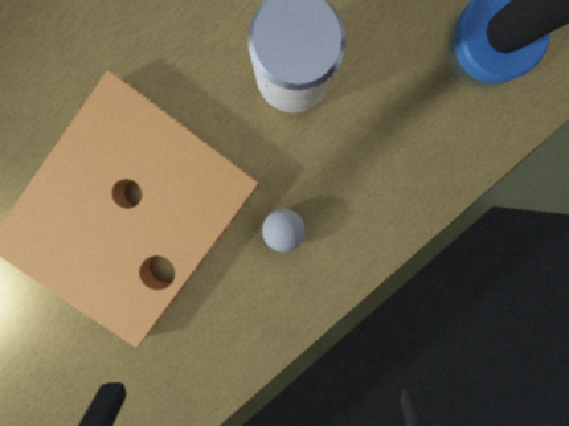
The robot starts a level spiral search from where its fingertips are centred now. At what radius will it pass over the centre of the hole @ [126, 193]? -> around 14.9 cm
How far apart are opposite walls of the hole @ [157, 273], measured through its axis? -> around 3.5 cm
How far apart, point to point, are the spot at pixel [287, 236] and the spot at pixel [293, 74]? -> around 14.7 cm
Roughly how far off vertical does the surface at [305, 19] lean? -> around 90°
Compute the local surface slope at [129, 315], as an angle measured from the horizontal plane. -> around 0°
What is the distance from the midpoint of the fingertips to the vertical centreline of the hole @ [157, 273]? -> around 12.0 cm
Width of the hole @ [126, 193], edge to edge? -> around 2.8 cm
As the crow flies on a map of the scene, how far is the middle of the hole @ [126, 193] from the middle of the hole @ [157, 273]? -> around 8.1 cm
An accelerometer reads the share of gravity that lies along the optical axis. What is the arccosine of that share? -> around 4°
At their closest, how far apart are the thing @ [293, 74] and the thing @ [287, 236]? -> around 9.6 cm
